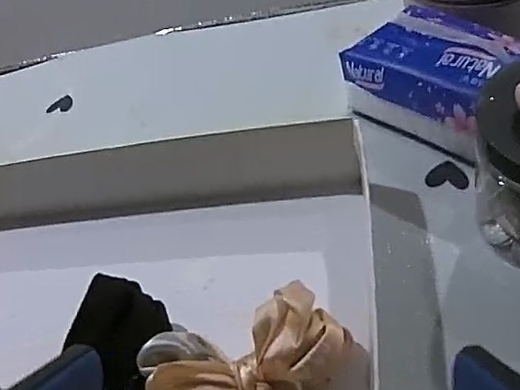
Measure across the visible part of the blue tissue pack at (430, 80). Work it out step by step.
Physical span ≈ 8.3 cm
Edges: (408, 133), (457, 18)
Span in pixels = √((457 - 408)² + (133 - 18)²) = 125 px
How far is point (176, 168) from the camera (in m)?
0.397
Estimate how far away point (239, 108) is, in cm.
48.2
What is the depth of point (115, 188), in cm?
41.2
